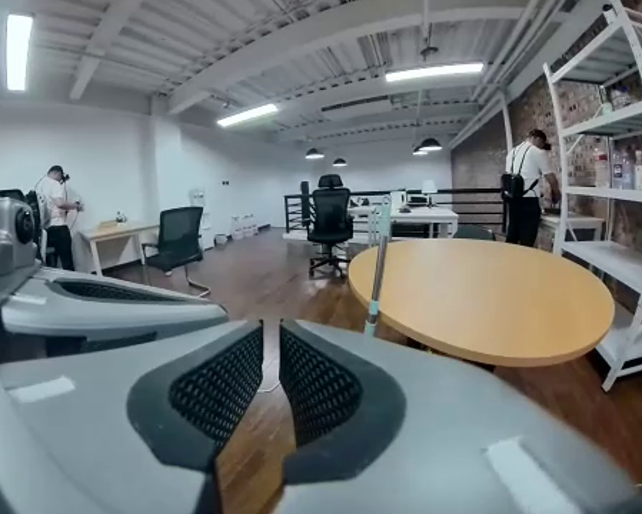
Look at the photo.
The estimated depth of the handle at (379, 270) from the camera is 51.7 cm.
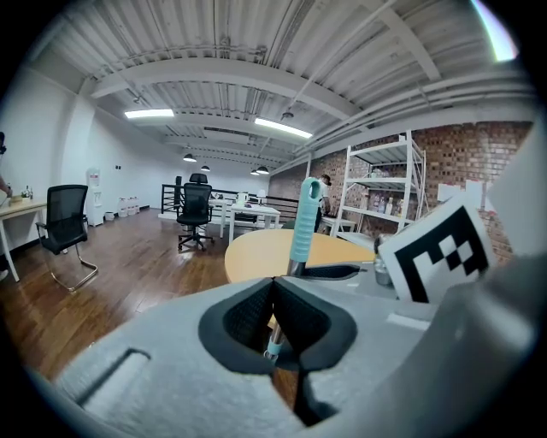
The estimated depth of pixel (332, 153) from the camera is 289.2 cm.
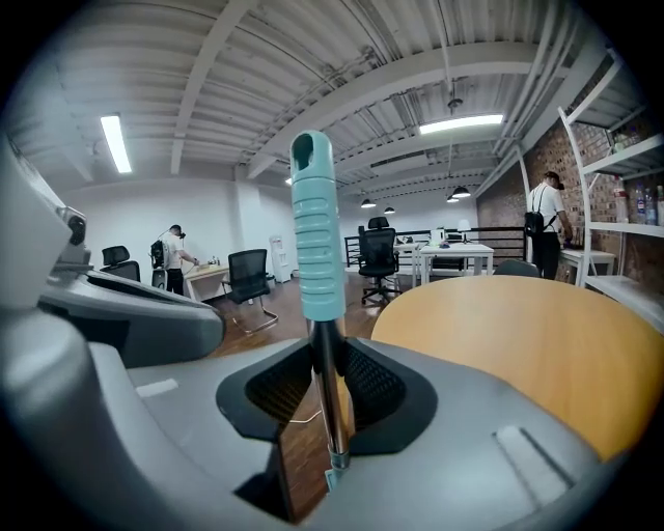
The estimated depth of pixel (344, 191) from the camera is 525.0 cm.
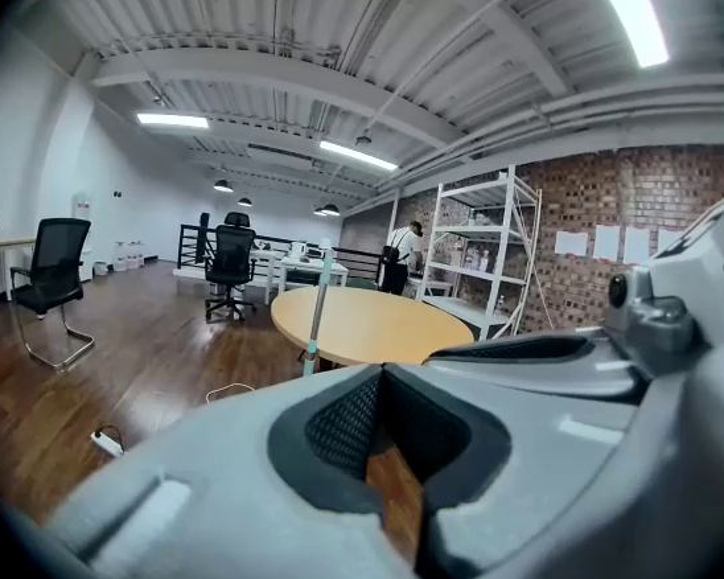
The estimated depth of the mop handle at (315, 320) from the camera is 54.3 cm.
